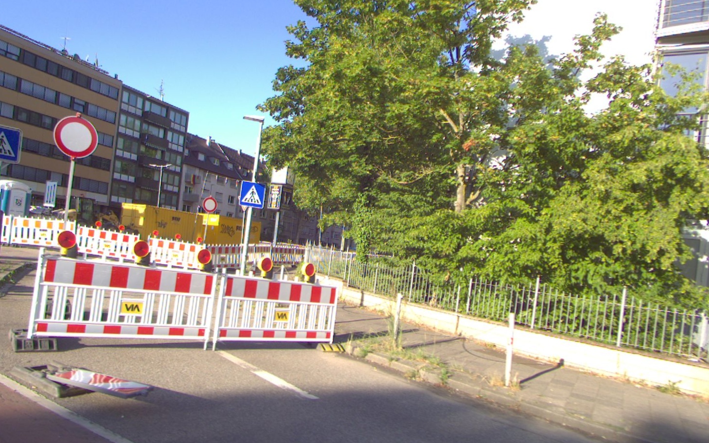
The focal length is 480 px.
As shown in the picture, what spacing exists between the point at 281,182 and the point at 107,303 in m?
19.0

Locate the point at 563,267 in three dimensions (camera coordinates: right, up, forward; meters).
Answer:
(3.70, -0.80, 8.83)

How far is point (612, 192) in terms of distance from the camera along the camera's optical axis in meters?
9.01

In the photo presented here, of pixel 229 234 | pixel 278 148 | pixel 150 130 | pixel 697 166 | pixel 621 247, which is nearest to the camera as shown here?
pixel 697 166

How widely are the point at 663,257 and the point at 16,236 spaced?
2233 centimetres

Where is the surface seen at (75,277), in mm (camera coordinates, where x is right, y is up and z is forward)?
(-3246, -623, 5300)

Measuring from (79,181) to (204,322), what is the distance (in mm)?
54421

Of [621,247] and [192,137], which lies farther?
[192,137]

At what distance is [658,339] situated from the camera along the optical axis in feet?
29.2

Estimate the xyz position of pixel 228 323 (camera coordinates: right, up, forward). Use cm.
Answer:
(-237, -184, 872)

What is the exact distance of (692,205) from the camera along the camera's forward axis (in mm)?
7904

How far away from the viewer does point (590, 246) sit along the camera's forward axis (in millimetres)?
10423

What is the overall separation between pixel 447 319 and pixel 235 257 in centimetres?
1474

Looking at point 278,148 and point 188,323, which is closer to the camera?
point 188,323

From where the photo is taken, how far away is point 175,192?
6769cm

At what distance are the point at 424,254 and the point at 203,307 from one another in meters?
5.80

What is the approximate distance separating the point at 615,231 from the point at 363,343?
461 cm

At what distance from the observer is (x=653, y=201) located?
347 inches

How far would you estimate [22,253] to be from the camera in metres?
15.0

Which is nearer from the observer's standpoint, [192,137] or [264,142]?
[264,142]

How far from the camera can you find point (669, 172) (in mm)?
8192

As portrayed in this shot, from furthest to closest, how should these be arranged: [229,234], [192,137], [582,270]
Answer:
[192,137]
[229,234]
[582,270]

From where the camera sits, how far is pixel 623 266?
29.6 ft
